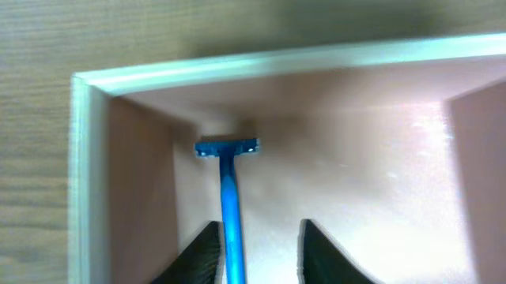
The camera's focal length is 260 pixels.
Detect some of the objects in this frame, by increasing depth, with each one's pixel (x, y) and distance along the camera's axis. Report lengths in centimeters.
- blue razor: [226, 151], 16.8 cm
- white box: [396, 149], 17.0 cm

